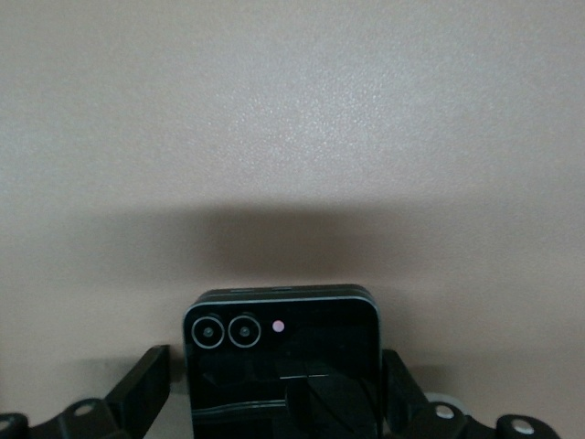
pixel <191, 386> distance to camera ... 12.7cm
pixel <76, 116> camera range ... 13.4cm
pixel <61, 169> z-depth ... 13.6cm
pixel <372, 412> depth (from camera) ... 12.7cm
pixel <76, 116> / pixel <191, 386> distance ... 11.0cm
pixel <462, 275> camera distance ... 13.5cm
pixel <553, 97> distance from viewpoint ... 12.6cm
